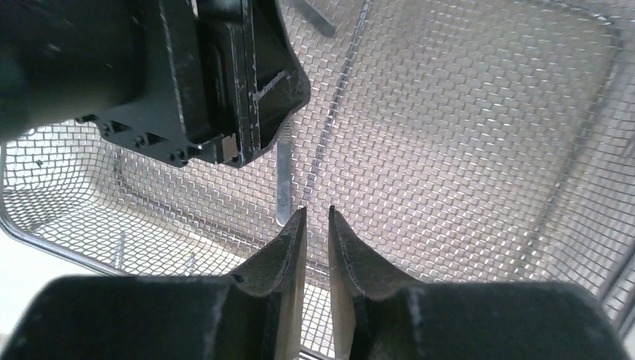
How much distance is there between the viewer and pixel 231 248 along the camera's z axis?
0.25m

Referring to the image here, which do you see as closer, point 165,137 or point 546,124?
point 165,137

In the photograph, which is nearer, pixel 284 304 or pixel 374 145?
pixel 284 304

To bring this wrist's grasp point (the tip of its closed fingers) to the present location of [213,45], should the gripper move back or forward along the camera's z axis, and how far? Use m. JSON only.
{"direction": "back", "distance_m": 0.043}

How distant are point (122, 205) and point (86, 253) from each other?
0.200 ft

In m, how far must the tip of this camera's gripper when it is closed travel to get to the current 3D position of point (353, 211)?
0.09

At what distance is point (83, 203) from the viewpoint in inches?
9.77

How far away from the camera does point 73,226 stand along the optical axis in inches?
8.85

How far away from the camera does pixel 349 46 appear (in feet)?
0.70

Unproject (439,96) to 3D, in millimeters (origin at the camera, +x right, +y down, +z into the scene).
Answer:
(78, -55, 210)

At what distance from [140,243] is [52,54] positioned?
0.20 m

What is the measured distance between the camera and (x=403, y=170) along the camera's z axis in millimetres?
221

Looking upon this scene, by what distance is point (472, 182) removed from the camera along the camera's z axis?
0.21m

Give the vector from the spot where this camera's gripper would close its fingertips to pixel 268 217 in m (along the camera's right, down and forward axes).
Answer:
(-0.037, 0.011, 0.094)

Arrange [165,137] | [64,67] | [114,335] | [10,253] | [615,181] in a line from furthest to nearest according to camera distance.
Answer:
[10,253] → [615,181] → [165,137] → [64,67] → [114,335]

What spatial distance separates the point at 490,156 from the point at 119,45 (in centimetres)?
20.8

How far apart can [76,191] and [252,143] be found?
204 mm

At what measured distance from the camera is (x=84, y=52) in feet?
0.27

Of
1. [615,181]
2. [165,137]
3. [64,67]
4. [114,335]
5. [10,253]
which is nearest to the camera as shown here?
[114,335]

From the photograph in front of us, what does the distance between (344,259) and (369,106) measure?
5.90 inches

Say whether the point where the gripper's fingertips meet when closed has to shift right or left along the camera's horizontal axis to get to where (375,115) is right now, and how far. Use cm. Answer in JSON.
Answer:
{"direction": "right", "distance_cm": 3.9}

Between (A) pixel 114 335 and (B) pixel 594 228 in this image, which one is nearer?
(A) pixel 114 335

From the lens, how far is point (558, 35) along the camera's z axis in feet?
0.63

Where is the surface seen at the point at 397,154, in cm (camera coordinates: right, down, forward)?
(5.3, -1.8, 22.1)

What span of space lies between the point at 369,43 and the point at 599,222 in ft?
0.60

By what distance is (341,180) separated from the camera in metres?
0.23

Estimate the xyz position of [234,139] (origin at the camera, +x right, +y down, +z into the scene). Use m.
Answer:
(-0.032, -0.015, 0.119)
